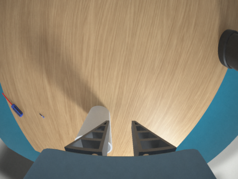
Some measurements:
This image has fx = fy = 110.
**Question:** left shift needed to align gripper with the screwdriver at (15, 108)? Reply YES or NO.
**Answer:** YES.

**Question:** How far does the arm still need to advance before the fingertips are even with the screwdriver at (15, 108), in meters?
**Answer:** 0.095

